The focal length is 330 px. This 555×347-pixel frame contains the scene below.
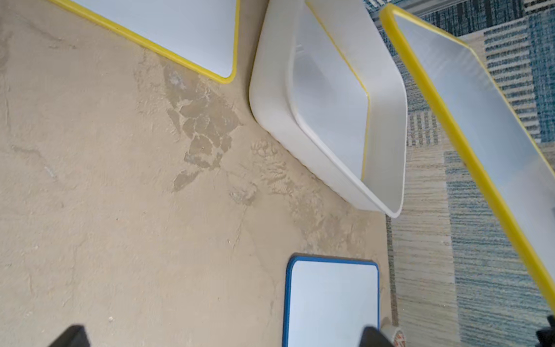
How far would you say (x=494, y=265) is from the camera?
69.0cm

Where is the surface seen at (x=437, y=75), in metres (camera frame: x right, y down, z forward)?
(0.103, -0.061, 0.233)

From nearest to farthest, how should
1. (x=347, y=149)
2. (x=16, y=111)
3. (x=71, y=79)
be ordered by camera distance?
(x=16, y=111), (x=71, y=79), (x=347, y=149)

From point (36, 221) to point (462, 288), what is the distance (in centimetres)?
74.9

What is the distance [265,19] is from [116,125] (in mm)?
234

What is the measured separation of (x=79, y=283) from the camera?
0.716 feet

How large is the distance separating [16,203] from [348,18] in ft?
1.587

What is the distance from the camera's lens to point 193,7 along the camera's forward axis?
0.311 metres

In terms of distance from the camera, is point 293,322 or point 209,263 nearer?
point 209,263

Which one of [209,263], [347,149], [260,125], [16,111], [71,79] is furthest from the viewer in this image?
[347,149]

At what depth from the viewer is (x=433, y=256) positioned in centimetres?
74.8

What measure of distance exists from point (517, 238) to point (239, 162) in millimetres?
236

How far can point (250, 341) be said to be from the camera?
36.0 centimetres

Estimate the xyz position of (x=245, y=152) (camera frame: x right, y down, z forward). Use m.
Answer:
(-0.038, -0.023, 0.368)

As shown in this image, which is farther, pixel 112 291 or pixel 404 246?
pixel 404 246

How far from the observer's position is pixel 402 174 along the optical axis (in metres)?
0.602

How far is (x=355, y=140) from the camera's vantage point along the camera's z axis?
59.1 cm

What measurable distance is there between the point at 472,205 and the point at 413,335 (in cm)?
28.4

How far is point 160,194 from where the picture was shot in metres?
0.275

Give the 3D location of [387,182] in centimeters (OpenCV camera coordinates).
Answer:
(18.4, 1.2, 60.3)

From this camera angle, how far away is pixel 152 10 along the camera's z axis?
0.895 ft

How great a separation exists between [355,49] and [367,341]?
1.755ft

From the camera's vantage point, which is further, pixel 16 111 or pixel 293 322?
pixel 293 322
